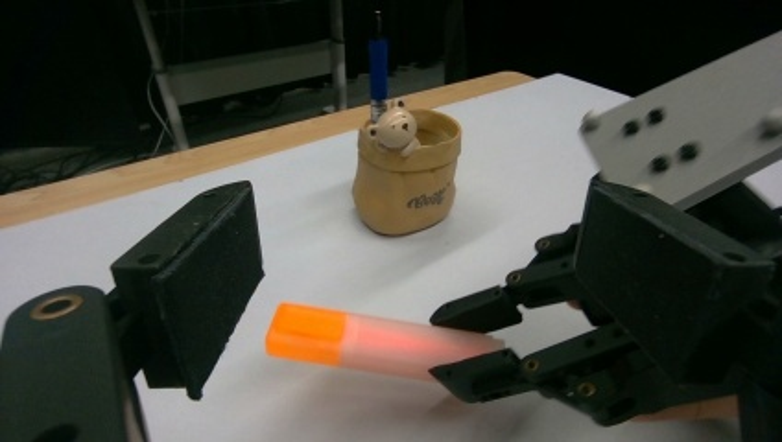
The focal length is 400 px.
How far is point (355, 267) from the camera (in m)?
0.29
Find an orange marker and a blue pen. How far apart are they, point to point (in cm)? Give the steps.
Orange marker: at (316, 336), depth ≈ 18.3 cm
Blue pen: at (379, 48), depth ≈ 24.9 cm
Offset across the image ≈ 16.2 cm
Depth offset = 24.9 − 18.3 = 6.6 cm
Total distance = √(offset across the image² + depth offset²) = √(16.2² + 6.6²) = 17.5 cm
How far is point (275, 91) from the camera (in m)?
2.17
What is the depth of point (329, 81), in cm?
236.8
